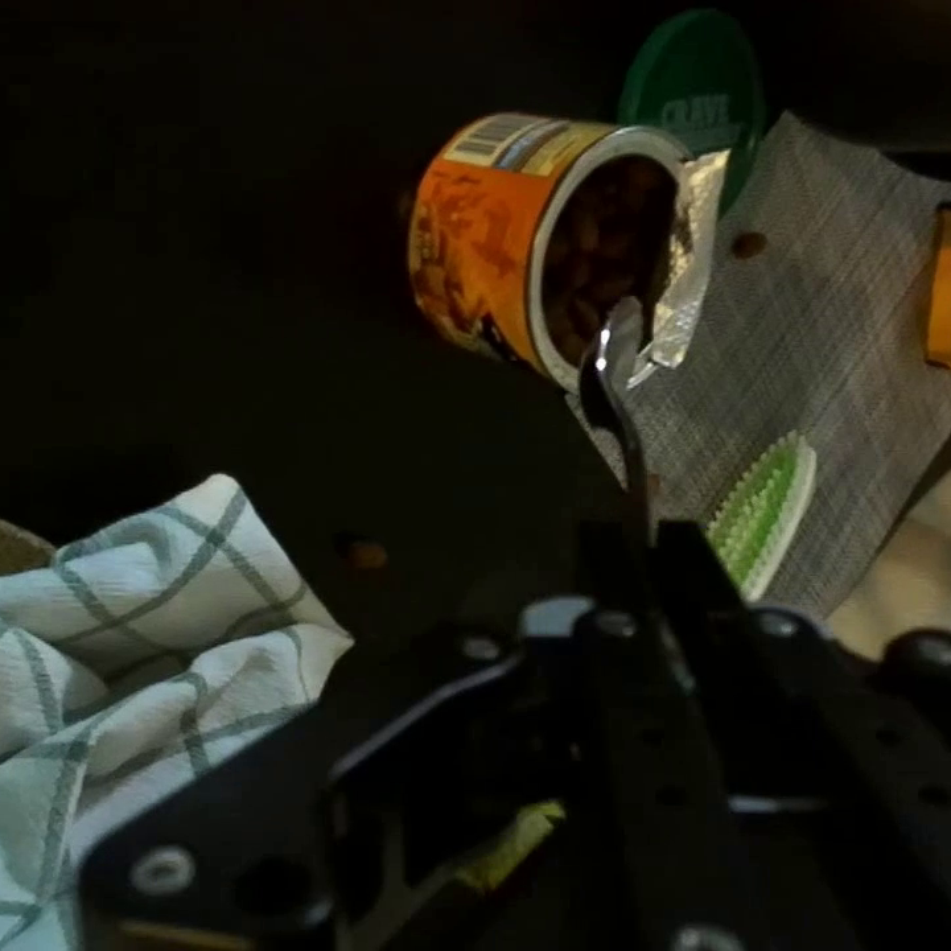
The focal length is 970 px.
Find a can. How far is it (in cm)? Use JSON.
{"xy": [502, 180], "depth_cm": 29.5}
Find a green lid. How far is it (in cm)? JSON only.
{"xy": [691, 83], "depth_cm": 38.2}
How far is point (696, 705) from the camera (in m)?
0.102
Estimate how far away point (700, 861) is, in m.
0.077
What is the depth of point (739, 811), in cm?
9.4
